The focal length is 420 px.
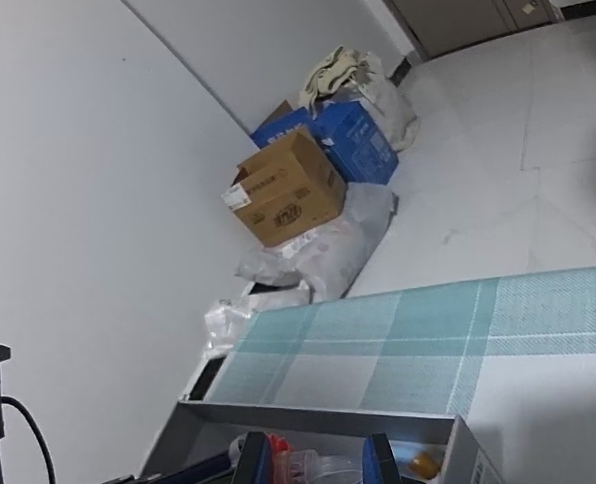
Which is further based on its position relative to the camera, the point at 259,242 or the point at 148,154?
the point at 259,242

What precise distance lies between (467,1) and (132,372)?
88.58 inches

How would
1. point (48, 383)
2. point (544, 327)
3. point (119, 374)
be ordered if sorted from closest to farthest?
point (544, 327), point (48, 383), point (119, 374)

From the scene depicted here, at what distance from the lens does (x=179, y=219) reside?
111.5 cm

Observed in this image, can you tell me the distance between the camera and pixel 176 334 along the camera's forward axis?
3.455ft

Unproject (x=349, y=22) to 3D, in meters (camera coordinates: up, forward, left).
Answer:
(1.122, 1.914, -0.235)

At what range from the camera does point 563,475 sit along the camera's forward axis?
126 millimetres

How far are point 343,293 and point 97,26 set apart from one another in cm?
103.4

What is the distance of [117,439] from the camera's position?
2.883 ft

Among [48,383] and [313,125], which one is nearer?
[48,383]

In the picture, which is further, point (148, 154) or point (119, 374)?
point (148, 154)

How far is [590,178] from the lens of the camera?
31.53 inches

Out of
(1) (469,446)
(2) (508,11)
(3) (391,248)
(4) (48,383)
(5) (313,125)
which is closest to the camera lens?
(1) (469,446)

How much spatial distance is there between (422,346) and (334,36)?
1.881 metres

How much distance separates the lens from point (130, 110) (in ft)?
3.468

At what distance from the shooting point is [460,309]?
23.6cm

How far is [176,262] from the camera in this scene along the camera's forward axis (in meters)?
1.090

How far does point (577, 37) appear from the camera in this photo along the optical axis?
55.16 inches

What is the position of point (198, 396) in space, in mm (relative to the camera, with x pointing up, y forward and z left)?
(-387, 1009, 261)

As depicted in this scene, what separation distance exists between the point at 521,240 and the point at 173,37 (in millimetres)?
1143

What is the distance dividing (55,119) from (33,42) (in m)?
0.254

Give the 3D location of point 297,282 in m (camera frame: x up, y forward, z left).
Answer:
(-0.110, 1.127, 0.002)

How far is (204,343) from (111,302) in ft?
0.939
